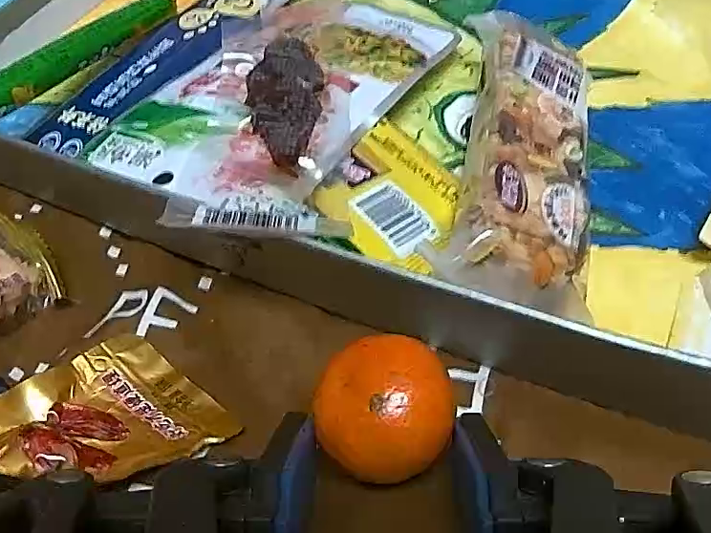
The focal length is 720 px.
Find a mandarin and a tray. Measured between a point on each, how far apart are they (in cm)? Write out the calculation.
Mandarin: at (384, 408), depth: about 13.9 cm
Tray: at (569, 329), depth: about 17.3 cm
Difference in the image plane: about 4.7 cm
Depth difference = 17.3 - 13.9 = 3.4 cm
Straight-line distance = sqrt(difference in the image plane^2 + depth difference^2) = sqrt(4.7^2 + 3.4^2) = 5.8 cm
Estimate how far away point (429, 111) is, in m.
0.284
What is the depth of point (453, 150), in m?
0.269
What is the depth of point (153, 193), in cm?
21.0
